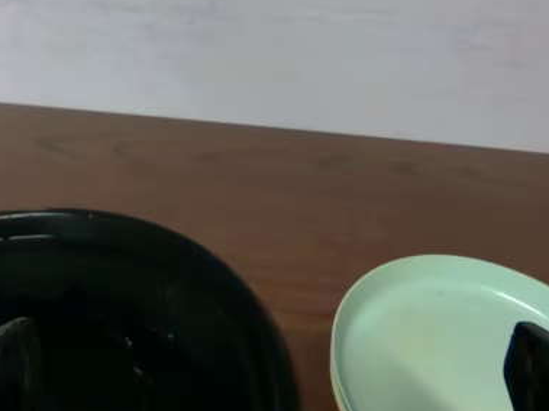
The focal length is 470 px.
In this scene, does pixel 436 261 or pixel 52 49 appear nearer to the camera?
pixel 436 261

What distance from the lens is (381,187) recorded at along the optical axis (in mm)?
503

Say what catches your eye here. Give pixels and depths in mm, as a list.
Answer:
- black tray (71,308): 325 mm

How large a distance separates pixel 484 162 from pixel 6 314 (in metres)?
0.522

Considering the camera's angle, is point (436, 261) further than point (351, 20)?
No

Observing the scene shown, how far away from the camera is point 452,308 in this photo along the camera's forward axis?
33.2 cm

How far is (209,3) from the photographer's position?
0.539 metres

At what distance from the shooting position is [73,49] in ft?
1.913

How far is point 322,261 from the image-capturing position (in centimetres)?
39.2

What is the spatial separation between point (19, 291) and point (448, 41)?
50.6 cm

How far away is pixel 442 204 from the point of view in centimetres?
48.1

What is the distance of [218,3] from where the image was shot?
53.8cm

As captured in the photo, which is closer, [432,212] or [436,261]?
[436,261]

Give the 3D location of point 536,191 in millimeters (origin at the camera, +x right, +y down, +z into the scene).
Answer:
(289, -15, 518)

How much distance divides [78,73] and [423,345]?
20.67 inches

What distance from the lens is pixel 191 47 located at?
56.8cm

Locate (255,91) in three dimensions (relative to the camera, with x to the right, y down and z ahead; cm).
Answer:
(-2.4, -14.5, 59.3)

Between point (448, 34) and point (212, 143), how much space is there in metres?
0.305
